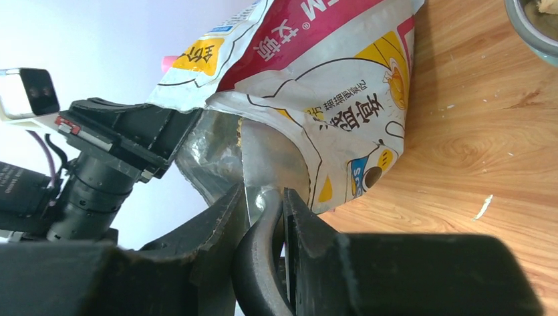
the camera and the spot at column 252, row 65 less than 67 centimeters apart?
Yes.
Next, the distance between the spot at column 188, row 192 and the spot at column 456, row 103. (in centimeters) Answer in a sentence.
The vector from the spot at column 188, row 192 to the spot at column 456, row 103 has a length of 67.3 centimeters.
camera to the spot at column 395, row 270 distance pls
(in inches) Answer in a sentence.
From where the picture was taken, the spot at column 395, row 270 is about 1.3 inches away.
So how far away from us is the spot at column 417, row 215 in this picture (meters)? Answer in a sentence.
The distance between the lens and the spot at column 417, row 215 is 0.345 meters.
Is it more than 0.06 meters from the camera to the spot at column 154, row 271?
No.
